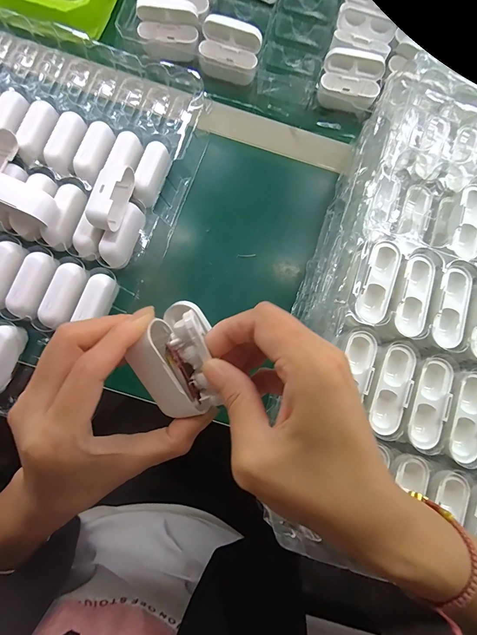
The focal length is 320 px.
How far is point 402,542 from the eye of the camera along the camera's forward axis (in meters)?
0.14

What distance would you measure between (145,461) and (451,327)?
0.794 feet

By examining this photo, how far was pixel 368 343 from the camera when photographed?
0.779ft

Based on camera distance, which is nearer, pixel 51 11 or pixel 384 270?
pixel 384 270

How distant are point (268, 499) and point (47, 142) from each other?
37.1 cm

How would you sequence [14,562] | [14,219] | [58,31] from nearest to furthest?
[14,562] → [14,219] → [58,31]

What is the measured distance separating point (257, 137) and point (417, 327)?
276mm

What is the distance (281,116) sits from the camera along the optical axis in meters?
0.37

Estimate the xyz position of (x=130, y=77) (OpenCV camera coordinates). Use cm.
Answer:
(-12.2, -27.2, 36.2)

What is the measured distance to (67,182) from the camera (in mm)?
312

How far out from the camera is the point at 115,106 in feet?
1.17

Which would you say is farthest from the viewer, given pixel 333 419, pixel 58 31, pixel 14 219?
pixel 58 31

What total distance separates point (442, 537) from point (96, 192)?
1.115ft

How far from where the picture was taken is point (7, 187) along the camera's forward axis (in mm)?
288

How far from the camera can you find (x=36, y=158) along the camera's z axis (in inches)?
12.58

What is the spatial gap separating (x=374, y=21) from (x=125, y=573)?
646mm

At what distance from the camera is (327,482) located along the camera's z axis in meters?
0.13

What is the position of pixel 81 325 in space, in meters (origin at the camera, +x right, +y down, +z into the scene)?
(-0.086, 0.004, 0.176)

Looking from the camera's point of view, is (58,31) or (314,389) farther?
(58,31)

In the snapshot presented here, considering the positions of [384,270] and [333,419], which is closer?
[333,419]

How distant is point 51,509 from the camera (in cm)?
18.6

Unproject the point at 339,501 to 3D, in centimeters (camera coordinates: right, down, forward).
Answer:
(4.1, 7.5, 13.0)

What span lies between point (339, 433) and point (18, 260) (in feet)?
1.02
